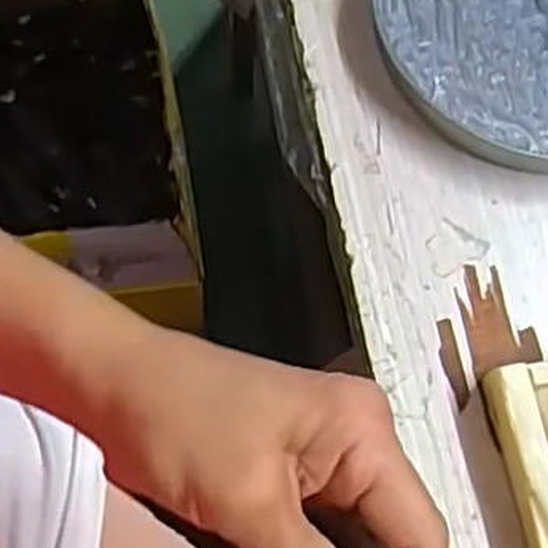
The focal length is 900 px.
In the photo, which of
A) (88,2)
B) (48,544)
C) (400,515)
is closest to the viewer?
(400,515)

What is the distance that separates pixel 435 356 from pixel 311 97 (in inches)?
4.73

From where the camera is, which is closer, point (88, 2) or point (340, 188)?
point (340, 188)

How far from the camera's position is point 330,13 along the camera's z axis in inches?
15.38

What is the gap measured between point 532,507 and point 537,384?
44mm

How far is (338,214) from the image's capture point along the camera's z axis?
1.165 feet

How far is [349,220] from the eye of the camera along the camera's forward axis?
35.3 centimetres

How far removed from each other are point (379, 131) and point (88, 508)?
212 millimetres

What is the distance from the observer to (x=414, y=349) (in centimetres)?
33.6

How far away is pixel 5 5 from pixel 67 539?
23.29 inches

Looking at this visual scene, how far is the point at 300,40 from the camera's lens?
15.08 inches

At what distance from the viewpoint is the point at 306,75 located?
380 mm

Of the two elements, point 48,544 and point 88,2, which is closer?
point 48,544

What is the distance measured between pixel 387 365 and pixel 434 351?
0.019m

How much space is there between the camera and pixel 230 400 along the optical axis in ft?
0.753

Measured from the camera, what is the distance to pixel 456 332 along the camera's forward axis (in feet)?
1.117

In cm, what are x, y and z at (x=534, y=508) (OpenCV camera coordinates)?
(8.8, 7.9, 29.9)

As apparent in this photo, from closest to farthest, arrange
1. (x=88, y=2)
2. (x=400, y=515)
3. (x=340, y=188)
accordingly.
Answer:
(x=400, y=515) → (x=340, y=188) → (x=88, y=2)

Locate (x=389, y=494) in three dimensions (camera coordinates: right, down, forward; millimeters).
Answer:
(30, 57, 231)

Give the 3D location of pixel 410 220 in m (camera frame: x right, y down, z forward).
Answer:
(0.054, -0.021, 0.356)

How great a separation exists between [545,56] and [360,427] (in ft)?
0.735

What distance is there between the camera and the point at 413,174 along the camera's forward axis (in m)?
0.364
